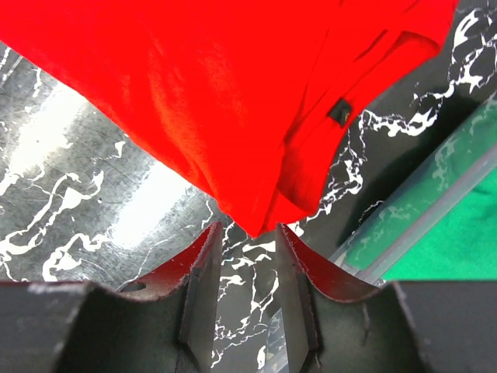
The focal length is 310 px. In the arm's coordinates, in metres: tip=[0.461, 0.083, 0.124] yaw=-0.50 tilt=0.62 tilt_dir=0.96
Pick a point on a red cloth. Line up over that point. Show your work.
Red cloth: at (225, 87)
Going straight down, the gripper lands at: (240, 184)
Error right in the picture ≈ -0.010 m
Error up in the picture ≈ 0.073 m
Picture right, in the arm's axes = (cos(yaw), sin(yaw)) = (cos(-0.50), sin(-0.50)) = (0.878, -0.479)
Picture up, in the arm's axes = (-sin(yaw), cos(yaw)) = (0.479, 0.878)
Move = error right · picture right + error up · picture up = -0.010 · (0.878, -0.479) + 0.073 · (0.479, 0.878) = (0.026, 0.069) m
Target = tip + move = (0.461, 0.083) + (0.026, 0.069) = (0.487, 0.152) m
Length of the move = √(0.026² + 0.069²) = 0.074 m
Lined up already (within 0.02 m)? 0.074 ≥ 0.02, so no
